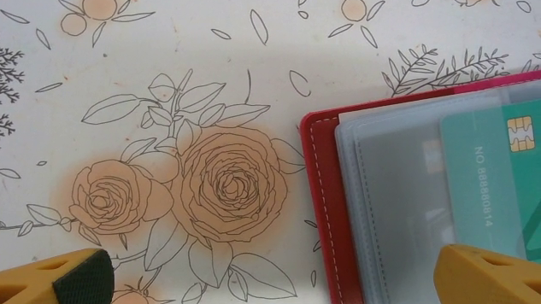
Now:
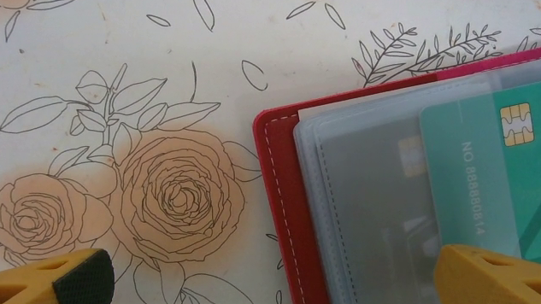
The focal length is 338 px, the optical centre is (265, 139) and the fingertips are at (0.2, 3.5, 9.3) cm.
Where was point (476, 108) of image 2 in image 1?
[487, 119]
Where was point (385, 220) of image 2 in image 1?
[410, 210]
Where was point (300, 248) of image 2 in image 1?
[336, 231]
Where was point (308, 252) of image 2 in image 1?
[342, 234]
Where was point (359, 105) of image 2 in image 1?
[391, 111]
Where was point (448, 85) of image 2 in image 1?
[464, 98]
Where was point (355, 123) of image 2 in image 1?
[387, 126]
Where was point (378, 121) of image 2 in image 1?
[406, 125]
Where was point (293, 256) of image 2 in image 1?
[330, 238]
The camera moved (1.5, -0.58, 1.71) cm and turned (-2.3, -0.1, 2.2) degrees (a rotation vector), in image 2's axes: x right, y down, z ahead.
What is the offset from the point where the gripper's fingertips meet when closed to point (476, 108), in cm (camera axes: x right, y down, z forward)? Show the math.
In image 1: (487, 119)
Lens distortion: small, but the shift is too small to rely on once the turn is undone
Depth by eye ≈ 9.4 cm
Right of the camera = (x - centre x) * depth / focal length = (476 - 265) * 9.4 / 338 = 5.9 cm
Down from the camera = (y - centre y) * depth / focal length = (108 - 139) * 9.4 / 338 = -0.9 cm
Offset = (right, down, depth) - fingertips = (5.9, -0.9, 9.4) - (0.2, 3.5, 9.3) = (5.7, -4.4, 0.1) cm
If I closed now, would that point be between the fingertips? no
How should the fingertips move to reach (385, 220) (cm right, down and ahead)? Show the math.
In image 1: (410, 210)
Lens distortion: small
With the camera's turn undone = (410, 210) rotated by (2.3, 0.1, -2.2) degrees = (412, 190)
Parallax in y = 190 - 220 = -30 px
Pixels from centre = 190 - 139 = 51 px
Depth = (focal length * move down - pixels from centre * move ahead) / parallax = (338 * (-0.58) - 51 * 1.71) / (-30) = (-196.04 - 87.21) / (-30) = -283.25 / (-30) = 9.4 cm
Right of the camera = (x - centre x) * depth / focal length = (385 - 265) * 9.4 / 338 = 3.3 cm
Down from the camera = (y - centre y) * depth / focal length = (220 - 139) * 9.4 / 338 = 2.3 cm
Offset = (right, down, depth) - fingertips = (3.3, 2.3, 9.4) - (0.2, 3.5, 9.3) = (3.1, -1.2, 0.1) cm
If I closed now, would that point be between the fingertips? maybe
